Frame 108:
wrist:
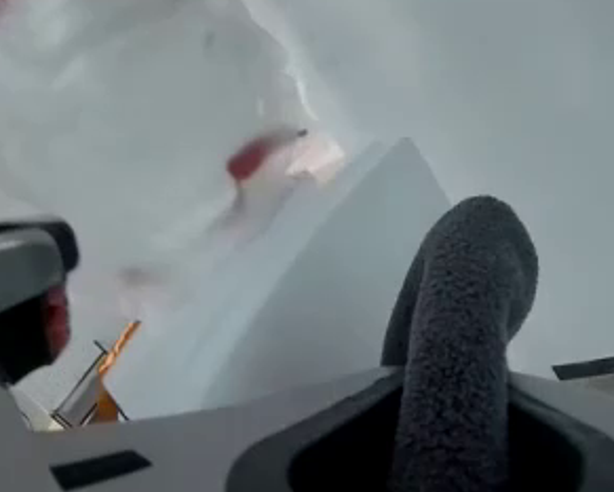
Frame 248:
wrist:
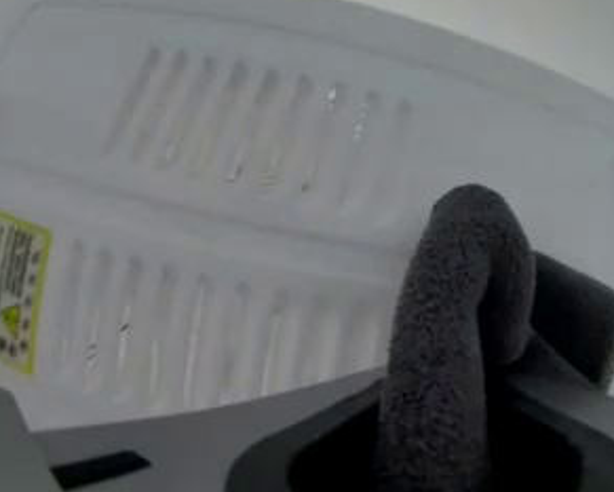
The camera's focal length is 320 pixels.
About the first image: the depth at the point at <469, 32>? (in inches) 12.4 inches.
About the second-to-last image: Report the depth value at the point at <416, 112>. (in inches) 16.9 inches.
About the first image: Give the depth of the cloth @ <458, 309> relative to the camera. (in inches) 3.0 inches.
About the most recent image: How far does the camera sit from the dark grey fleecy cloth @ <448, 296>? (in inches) 3.1 inches.
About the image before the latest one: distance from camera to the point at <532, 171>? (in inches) 14.7 inches.
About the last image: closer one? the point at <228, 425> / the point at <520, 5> The point at <228, 425>.
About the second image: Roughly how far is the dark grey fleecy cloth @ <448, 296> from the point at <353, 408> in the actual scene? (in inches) 1.5 inches.
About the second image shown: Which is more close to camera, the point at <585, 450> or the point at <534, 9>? The point at <585, 450>.
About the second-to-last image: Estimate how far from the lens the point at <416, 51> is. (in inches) 14.7 inches.
